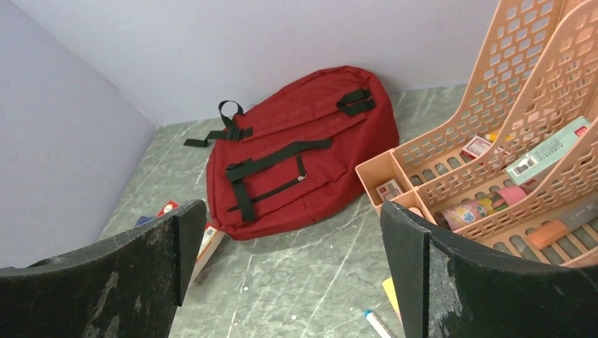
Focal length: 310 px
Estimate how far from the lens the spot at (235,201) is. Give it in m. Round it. ~0.61 meters
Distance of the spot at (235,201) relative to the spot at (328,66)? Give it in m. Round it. ~0.35 meters
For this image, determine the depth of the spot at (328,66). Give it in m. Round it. ~0.67 meters
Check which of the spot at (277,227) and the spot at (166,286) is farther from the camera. the spot at (277,227)
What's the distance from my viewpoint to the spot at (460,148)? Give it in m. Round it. ~0.54 meters
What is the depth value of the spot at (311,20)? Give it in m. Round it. ~0.58 meters
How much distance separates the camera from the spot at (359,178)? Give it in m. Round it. ~0.49 meters
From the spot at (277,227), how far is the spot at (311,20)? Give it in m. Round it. ~0.40 meters
